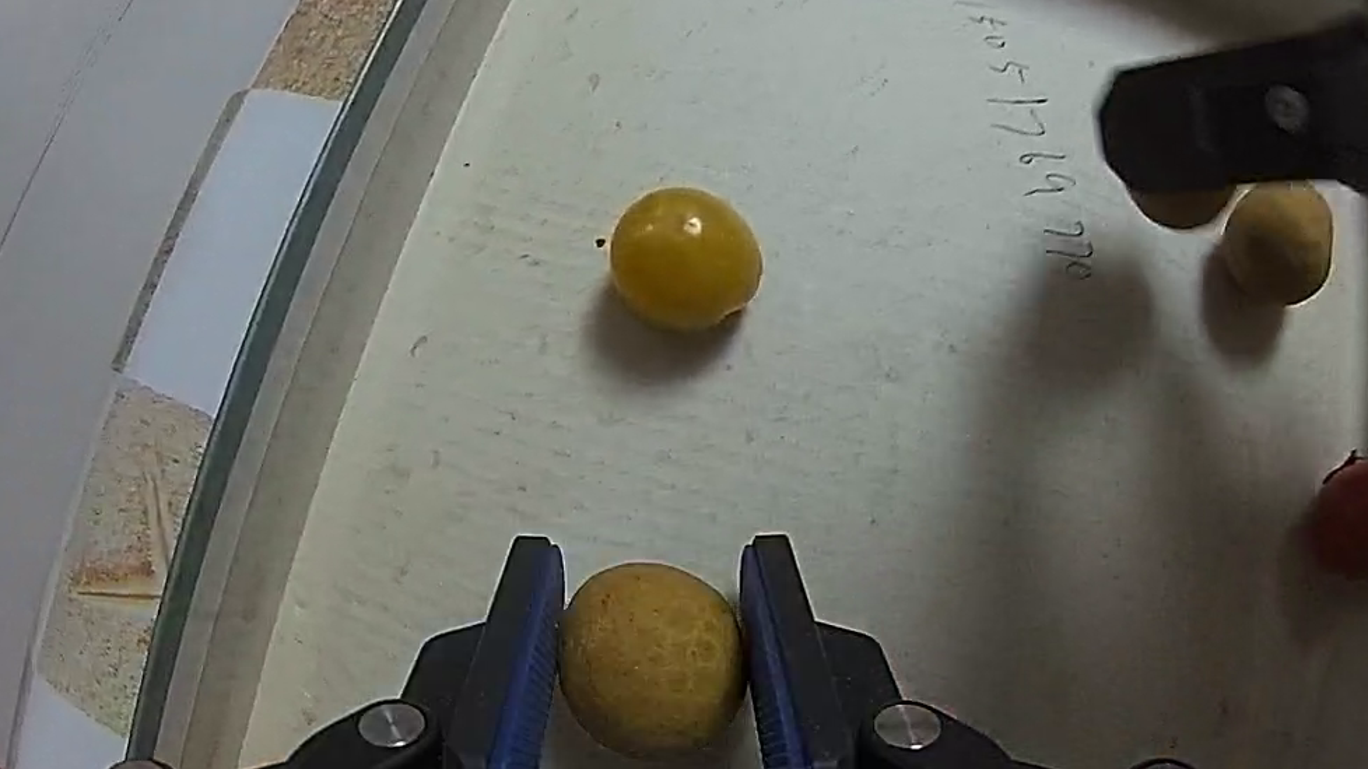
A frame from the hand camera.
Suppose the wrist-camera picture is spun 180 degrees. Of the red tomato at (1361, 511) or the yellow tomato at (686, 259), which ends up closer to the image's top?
The red tomato.
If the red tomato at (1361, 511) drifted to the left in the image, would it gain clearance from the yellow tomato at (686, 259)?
No.
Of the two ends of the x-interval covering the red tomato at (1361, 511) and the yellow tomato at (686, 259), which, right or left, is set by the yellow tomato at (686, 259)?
Left.
